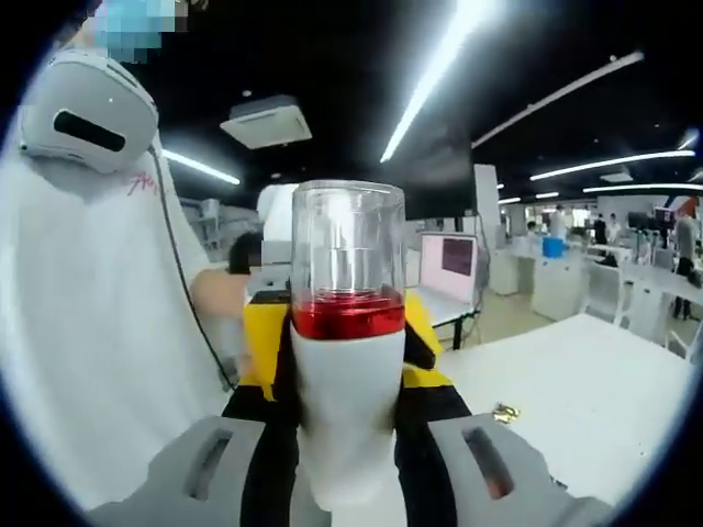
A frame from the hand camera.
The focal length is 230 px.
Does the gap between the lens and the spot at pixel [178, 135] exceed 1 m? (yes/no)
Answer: yes
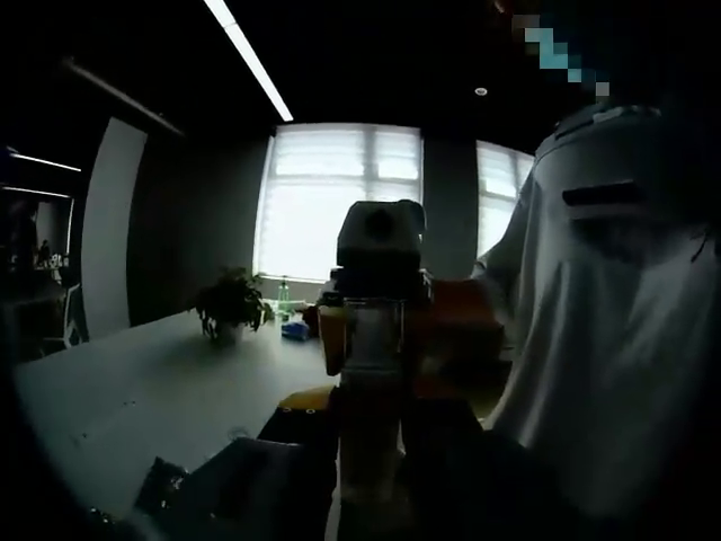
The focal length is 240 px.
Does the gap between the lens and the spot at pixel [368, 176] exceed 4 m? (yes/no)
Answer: no
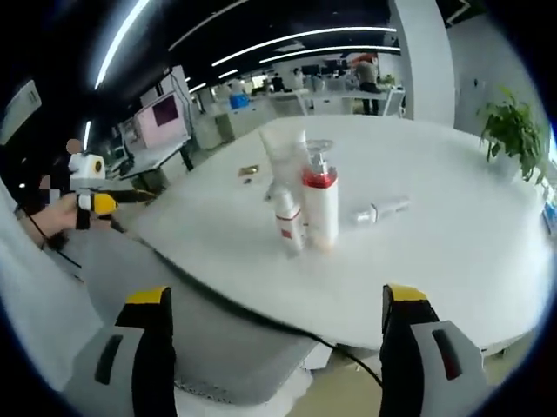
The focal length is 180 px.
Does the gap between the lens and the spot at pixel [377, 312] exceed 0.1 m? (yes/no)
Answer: yes
